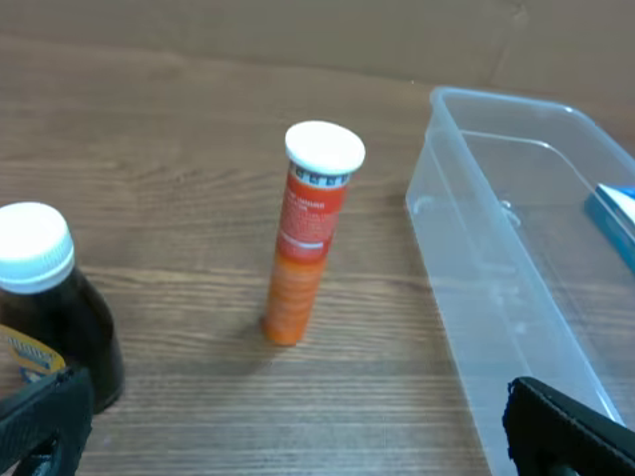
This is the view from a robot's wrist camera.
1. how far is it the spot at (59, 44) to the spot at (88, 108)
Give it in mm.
It comes to 164 millimeters.
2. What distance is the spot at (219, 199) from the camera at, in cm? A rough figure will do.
Roughly 35 centimeters from the viewpoint.
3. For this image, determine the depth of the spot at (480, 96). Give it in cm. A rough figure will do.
Maybe 34 centimeters.
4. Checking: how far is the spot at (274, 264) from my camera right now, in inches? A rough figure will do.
Looks like 9 inches.
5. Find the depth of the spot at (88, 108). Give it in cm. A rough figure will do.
42 centimeters or so.
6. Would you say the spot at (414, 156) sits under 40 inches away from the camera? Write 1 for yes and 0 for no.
1
